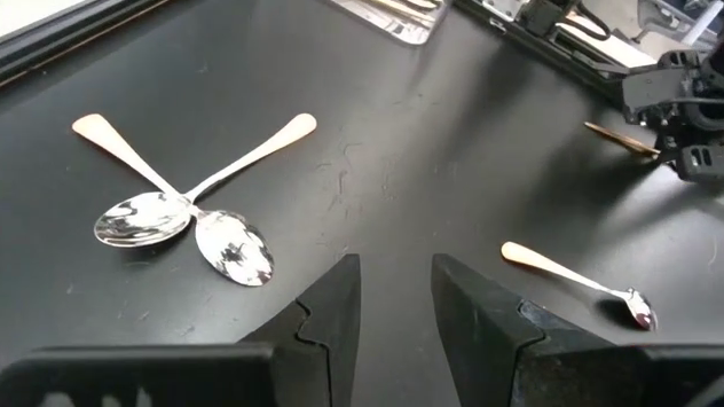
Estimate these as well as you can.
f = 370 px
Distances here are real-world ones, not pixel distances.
Find the distance between the point at (122, 336) and the point at (538, 31).
Answer: Approx. 59.9 cm
How far away from the viewer does the point at (197, 212) sit?
Answer: Approx. 27.7 cm
What is the distance between the camera and the point at (538, 31)?
Answer: Approx. 52.6 cm
Compared with the point at (122, 336), is the point at (133, 101) farther from the camera? (Y/N)
Answer: Y
Could you work out the distance between the point at (361, 186) and the point at (197, 212)?
Answer: Approx. 14.1 cm
What distance is the point at (361, 186) from the camera at?
Answer: Approx. 34.3 cm
